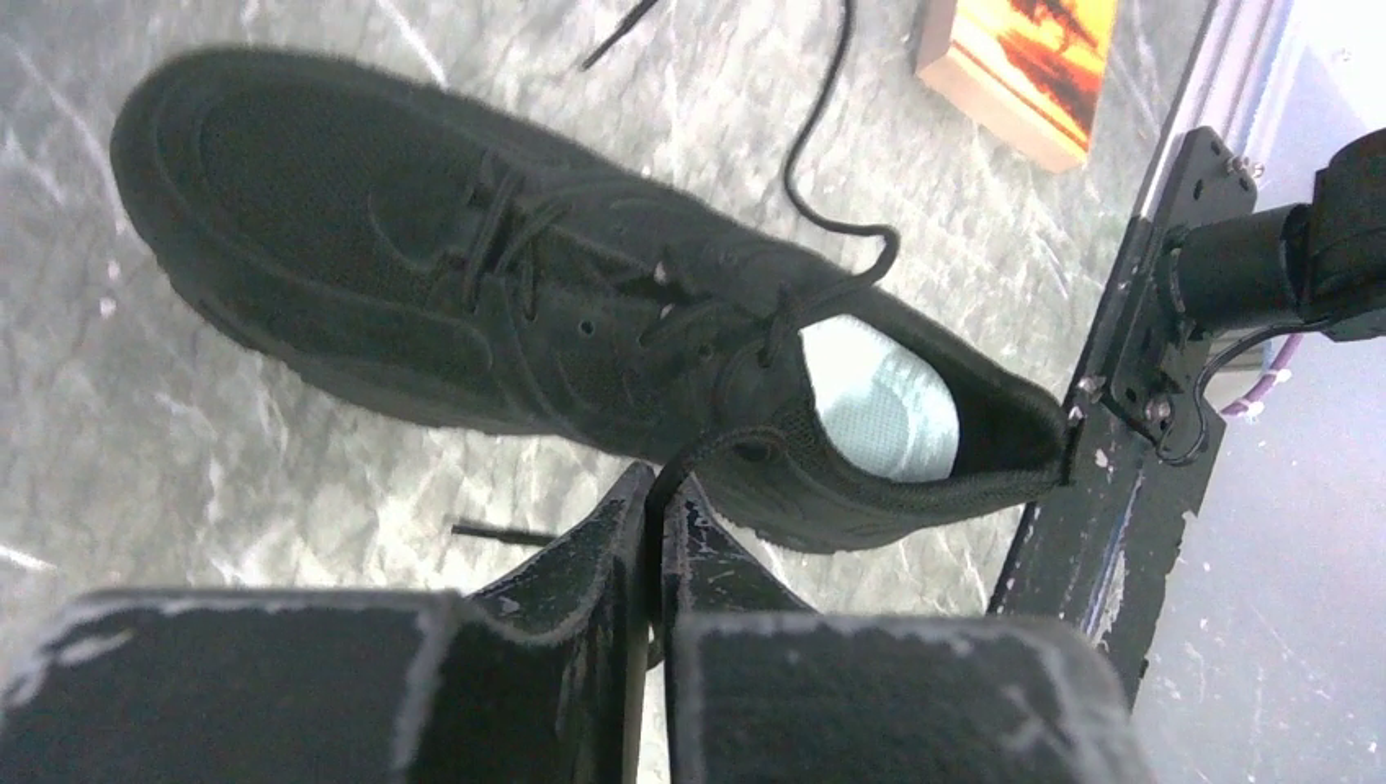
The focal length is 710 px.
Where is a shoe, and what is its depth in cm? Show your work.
Pixel: (482, 285)
Opposite edges: (112, 152), (1056, 466)
Size in pixels = sqrt((1056 - 112)^2 + (466 - 152)^2) = 995 px
Real size ≈ 25.9 cm
Depth = focal length * real size / size in pixels = 710 * 25.9 / 995 = 18.5 cm
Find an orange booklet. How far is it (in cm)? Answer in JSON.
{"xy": [1012, 53], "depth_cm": 34.2}
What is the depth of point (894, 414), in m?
0.260
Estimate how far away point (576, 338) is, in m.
0.184
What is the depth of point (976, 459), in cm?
23.9
